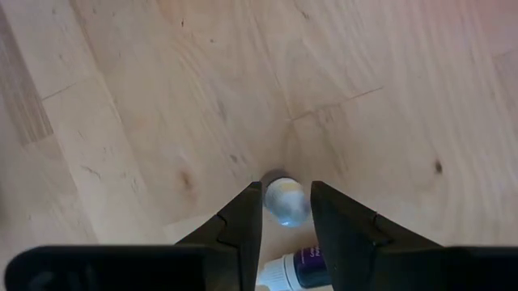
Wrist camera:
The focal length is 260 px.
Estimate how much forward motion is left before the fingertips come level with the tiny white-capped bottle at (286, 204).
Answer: The tiny white-capped bottle at (286, 204) is 0.7 centimeters ahead.
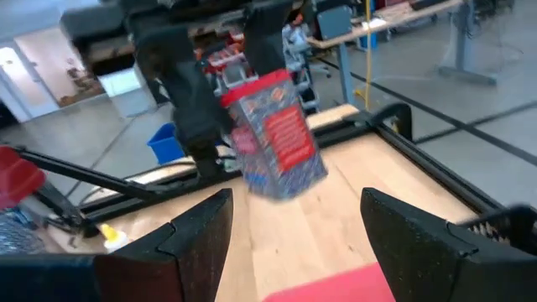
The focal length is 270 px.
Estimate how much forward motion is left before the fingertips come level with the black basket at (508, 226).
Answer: The black basket at (508, 226) is 14.5 centimeters ahead.
